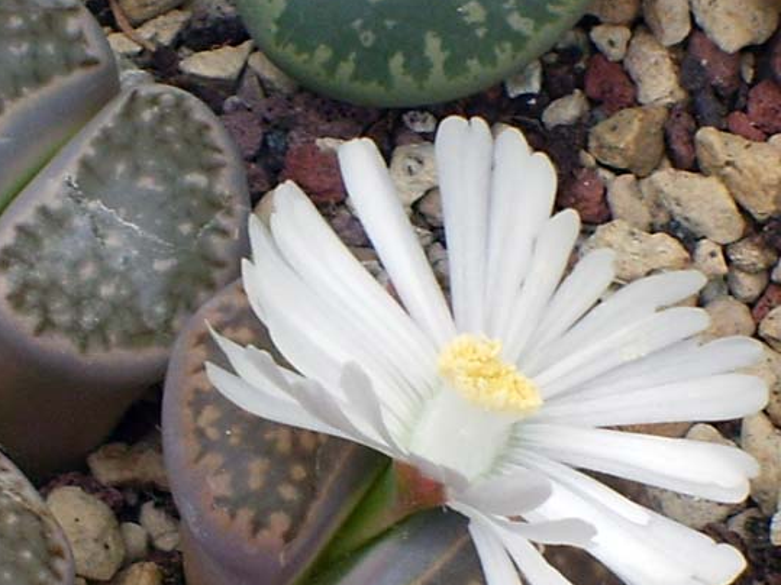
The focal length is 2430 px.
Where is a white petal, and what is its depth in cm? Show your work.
Location: (662, 401)
Edge pixels: (535, 416), (767, 393)
Apparent size = sqrt((767 - 535)^2 + (416 - 393)^2) = 233 px
Actual size ≈ 1.2 cm
Distance from the camera = focal length * actual size / apparent size = 2430 * 1.2 / 233 = 12.5 cm
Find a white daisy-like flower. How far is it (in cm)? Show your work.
Location: (503, 383)
Edge pixels: (281, 187), (733, 578)
Apparent size = sqrt((733 - 281)^2 + (578 - 187)^2) = 598 px
Actual size ≈ 3.0 cm
Distance from the camera = focal length * actual size / apparent size = 2430 * 3.0 / 598 = 12.2 cm
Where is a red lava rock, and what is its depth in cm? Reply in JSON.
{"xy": [313, 171], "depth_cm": 16.1}
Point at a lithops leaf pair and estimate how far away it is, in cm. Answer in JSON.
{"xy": [9, 199], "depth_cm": 14.0}
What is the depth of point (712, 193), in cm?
16.0
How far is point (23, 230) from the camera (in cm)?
13.7
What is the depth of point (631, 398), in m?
0.124
